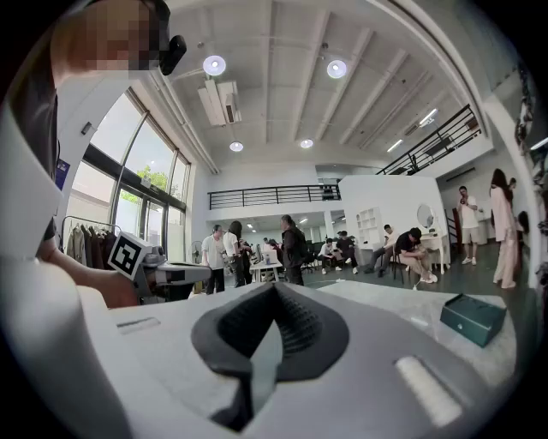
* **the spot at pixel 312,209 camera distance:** 563.9 centimetres
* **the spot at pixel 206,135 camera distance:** 488.7 centimetres
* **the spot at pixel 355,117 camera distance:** 464.2 centimetres
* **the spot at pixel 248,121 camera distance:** 467.6 centimetres
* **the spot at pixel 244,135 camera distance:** 547.4 centimetres
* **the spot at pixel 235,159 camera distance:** 600.3 centimetres
